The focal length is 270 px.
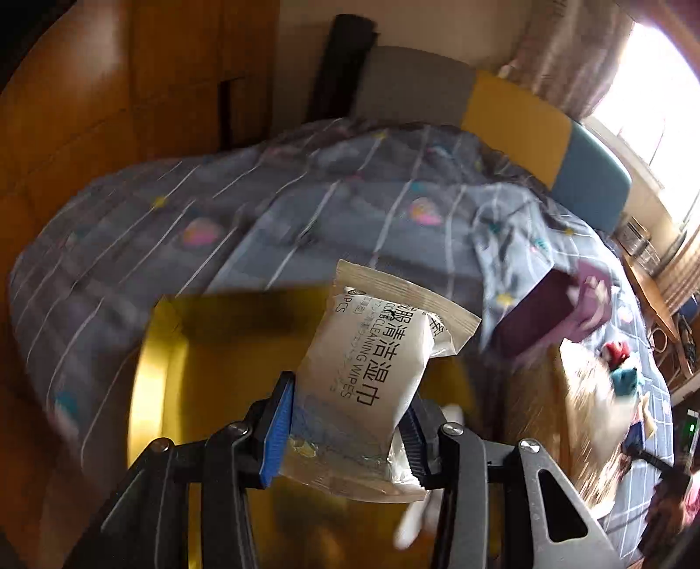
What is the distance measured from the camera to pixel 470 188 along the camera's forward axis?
465 millimetres

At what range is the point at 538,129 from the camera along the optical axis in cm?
58.0

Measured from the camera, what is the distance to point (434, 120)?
70.6cm

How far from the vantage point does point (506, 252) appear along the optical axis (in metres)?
0.43

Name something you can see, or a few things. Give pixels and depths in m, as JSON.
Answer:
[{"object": "yellow box", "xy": [210, 372], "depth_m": 0.237}, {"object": "headboard", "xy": [516, 117], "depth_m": 0.592}, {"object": "purple carton", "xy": [546, 310], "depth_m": 0.242}]

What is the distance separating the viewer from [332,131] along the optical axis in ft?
2.17

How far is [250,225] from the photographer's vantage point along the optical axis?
1.173ft

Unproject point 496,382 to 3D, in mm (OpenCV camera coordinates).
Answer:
(179, 90, 270)

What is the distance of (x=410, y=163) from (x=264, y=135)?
38.37 inches

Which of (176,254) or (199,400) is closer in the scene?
(199,400)

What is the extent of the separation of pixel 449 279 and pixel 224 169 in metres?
0.48

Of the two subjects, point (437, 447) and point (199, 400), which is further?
point (199, 400)

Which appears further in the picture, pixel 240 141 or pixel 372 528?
pixel 240 141

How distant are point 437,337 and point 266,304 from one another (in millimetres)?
181

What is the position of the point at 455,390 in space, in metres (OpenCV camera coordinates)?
(0.101, 0.077, 0.221)

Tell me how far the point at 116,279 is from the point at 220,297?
21.6 cm

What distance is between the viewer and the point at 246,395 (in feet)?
0.75

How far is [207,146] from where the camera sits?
829mm
